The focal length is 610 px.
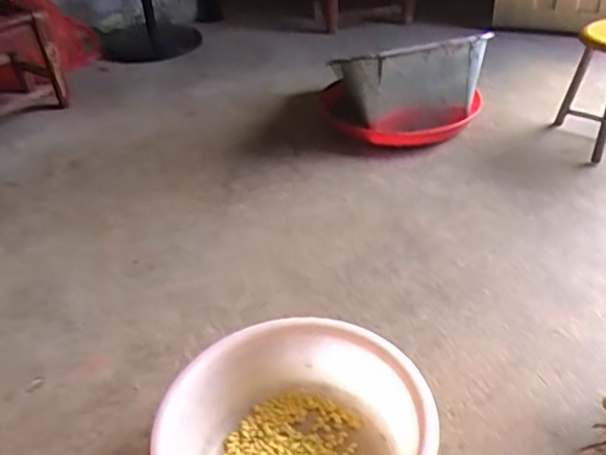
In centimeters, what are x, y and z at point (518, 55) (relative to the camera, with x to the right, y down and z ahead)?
(72.4, -57.5, 201.3)

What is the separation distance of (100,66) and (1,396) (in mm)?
1301

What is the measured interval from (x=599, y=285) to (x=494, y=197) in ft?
1.02

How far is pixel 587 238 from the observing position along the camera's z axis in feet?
3.99

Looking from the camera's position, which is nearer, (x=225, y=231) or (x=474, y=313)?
(x=474, y=313)

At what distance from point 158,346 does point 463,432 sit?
54.7cm

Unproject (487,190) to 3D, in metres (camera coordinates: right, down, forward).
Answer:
(0.424, -0.085, 1.378)

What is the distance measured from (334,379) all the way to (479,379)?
243 millimetres

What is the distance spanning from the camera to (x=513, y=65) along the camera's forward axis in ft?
6.40

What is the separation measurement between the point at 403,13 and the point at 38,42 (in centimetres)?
122.4

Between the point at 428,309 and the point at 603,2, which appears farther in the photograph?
the point at 603,2

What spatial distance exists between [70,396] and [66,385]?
0.128 feet

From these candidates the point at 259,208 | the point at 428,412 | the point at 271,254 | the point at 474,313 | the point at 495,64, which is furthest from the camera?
the point at 495,64

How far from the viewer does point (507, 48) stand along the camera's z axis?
207.8 centimetres

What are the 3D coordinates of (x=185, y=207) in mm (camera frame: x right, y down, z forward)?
(-268, -46, 1401)

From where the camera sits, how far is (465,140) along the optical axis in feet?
5.10

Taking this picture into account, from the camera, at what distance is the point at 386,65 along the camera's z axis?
4.649 ft

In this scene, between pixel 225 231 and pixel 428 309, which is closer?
pixel 428 309

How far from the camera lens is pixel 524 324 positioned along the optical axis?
106.7 centimetres

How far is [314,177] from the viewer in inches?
56.81

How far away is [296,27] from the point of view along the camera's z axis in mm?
2125

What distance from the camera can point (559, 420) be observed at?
906 millimetres

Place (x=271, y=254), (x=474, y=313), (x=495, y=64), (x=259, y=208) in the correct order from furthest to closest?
(x=495, y=64) → (x=259, y=208) → (x=271, y=254) → (x=474, y=313)
